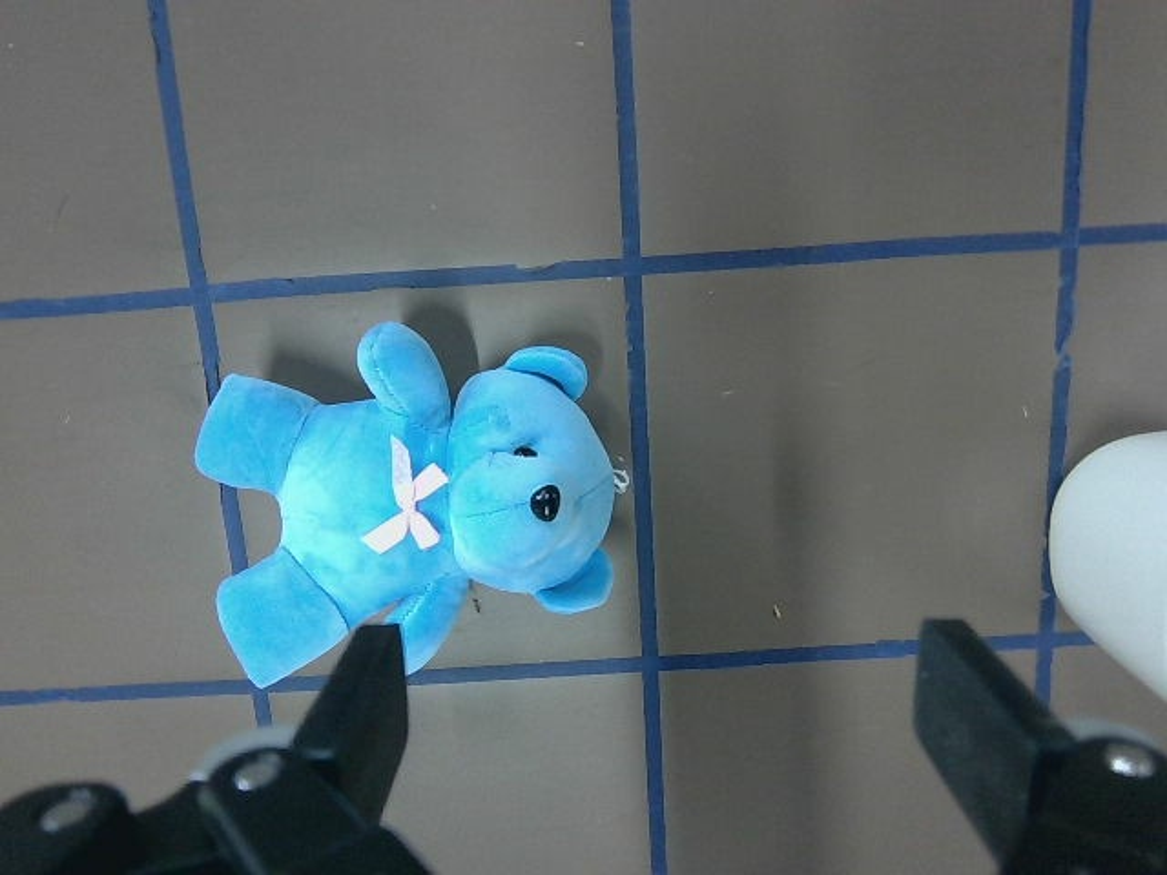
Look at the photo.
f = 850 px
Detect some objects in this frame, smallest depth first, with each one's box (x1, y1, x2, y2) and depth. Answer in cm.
blue teddy bear: [195, 323, 616, 687]; 41.9 cm
white rounded object: [1048, 432, 1167, 698]; 43.1 cm

